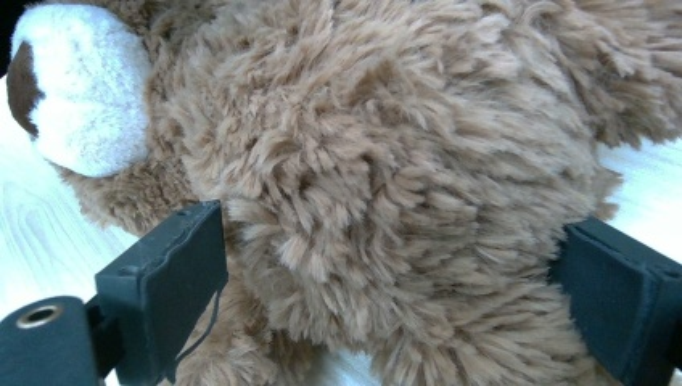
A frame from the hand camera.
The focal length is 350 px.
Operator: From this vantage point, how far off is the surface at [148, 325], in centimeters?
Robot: It's about 6.2 cm away.
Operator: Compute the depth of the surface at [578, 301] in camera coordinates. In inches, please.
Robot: About 2.9 in.
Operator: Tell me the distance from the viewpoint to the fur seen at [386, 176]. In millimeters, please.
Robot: Roughly 78 mm.
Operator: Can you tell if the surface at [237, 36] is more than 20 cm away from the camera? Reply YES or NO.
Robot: NO
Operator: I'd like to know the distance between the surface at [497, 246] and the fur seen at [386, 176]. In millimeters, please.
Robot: 30 mm or so.
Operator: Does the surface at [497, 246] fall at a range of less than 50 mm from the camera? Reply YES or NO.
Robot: NO
